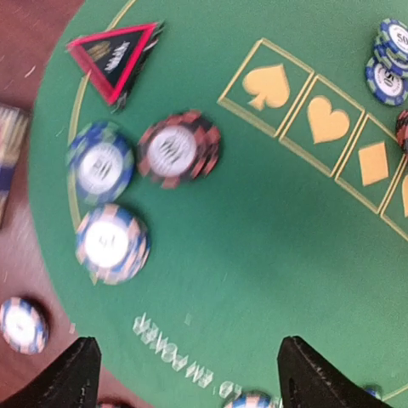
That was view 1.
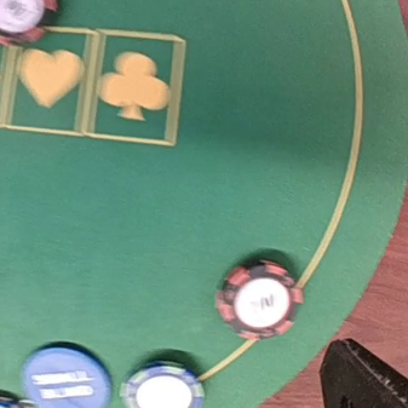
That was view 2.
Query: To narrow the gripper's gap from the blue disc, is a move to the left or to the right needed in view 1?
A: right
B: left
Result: A
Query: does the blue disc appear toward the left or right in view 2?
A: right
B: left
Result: B
